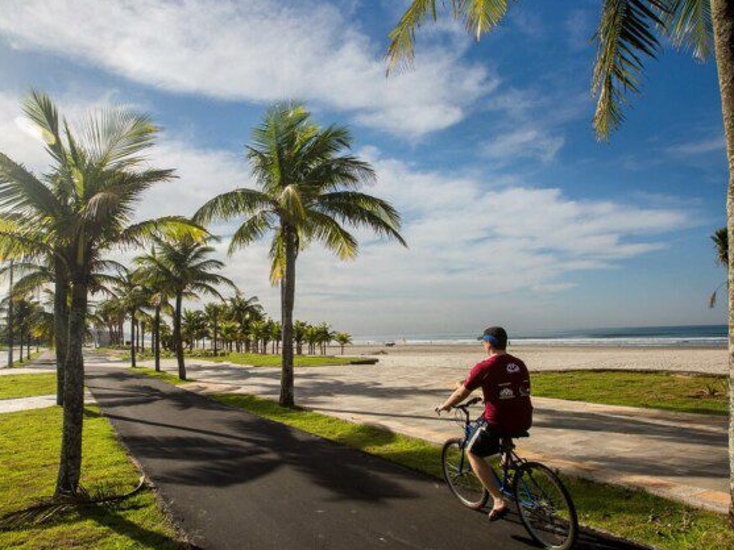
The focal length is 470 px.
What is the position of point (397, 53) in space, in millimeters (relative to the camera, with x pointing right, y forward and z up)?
(424, 6847, 3234)

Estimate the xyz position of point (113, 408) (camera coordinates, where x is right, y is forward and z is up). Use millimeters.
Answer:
(-8139, 14768, -4291)

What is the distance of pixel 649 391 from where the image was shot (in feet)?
46.2

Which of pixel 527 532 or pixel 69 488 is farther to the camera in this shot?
pixel 69 488

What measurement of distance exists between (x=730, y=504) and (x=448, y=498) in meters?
2.80

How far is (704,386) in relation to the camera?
45.9 feet

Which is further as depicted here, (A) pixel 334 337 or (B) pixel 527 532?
(A) pixel 334 337

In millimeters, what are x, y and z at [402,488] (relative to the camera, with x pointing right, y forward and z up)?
(450, 6308, -2826)

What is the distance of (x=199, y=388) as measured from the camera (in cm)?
2022

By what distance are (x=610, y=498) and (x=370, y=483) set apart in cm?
292

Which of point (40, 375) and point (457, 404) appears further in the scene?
point (40, 375)

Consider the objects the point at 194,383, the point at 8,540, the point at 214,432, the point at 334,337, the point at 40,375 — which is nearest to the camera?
the point at 8,540

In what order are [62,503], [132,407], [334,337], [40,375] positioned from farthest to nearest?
[334,337], [40,375], [132,407], [62,503]

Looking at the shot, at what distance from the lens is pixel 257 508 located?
18.8 feet

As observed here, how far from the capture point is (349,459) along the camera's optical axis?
790 centimetres

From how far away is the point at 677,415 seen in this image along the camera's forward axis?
34.9 ft

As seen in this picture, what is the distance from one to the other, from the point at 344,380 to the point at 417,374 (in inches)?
146

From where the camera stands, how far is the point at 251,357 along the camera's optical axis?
45.4 metres

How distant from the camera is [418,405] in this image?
43.2ft

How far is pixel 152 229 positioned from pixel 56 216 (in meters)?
1.36

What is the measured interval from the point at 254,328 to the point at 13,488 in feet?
184

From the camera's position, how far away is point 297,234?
46.3 feet

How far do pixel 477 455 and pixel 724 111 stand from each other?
4.38 m
